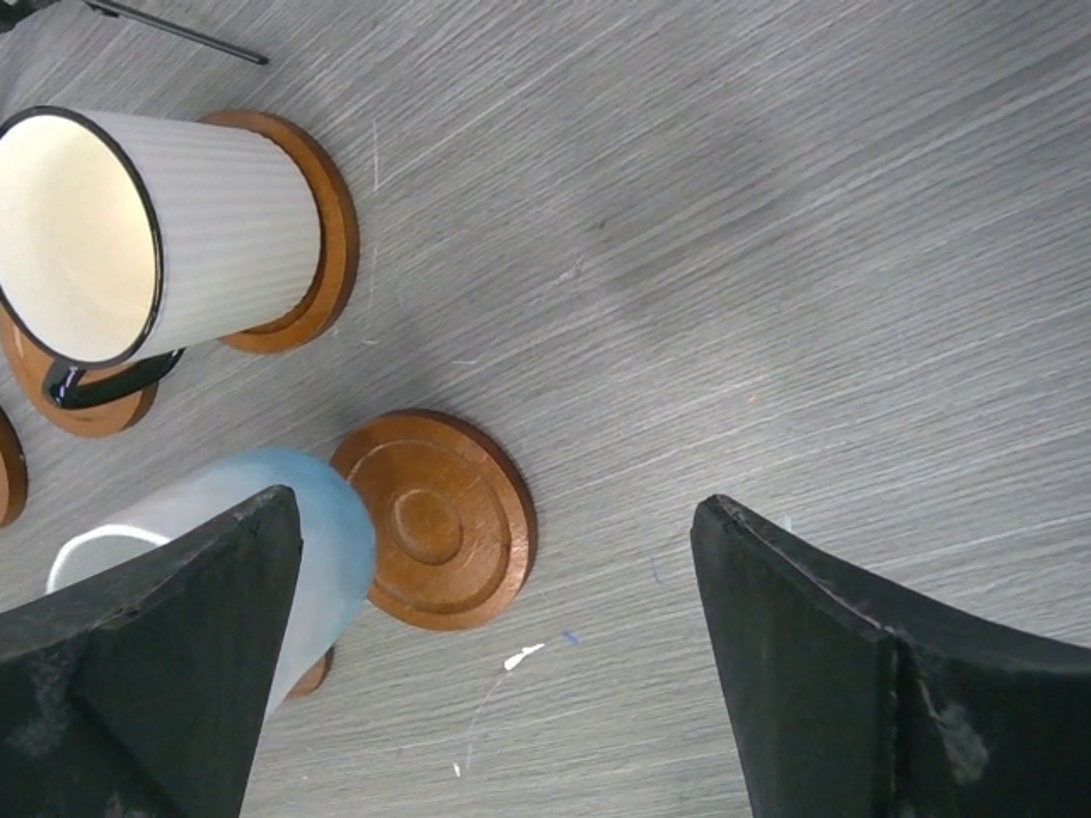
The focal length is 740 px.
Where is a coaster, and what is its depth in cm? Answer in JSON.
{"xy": [435, 478], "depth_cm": 33.7}
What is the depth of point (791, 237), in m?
0.263
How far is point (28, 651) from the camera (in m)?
0.069
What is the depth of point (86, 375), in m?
0.306
